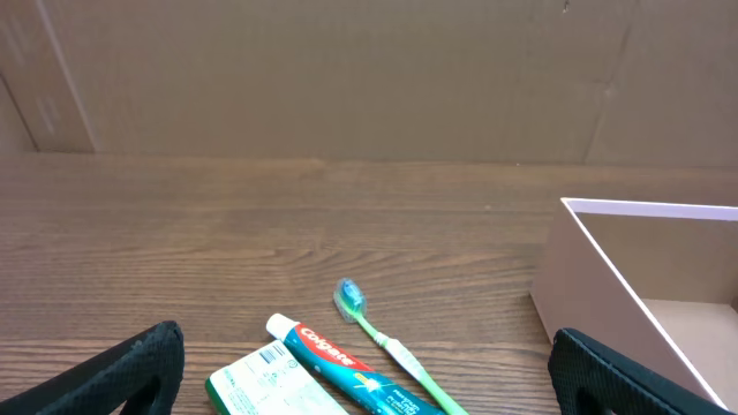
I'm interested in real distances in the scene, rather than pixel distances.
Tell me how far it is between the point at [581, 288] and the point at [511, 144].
38.7 cm
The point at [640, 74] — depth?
55.2 cm
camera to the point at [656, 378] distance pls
6.7 cm
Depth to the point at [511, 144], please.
61.0 cm
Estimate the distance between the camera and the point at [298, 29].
51.7 cm
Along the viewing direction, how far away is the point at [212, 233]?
42.9 cm
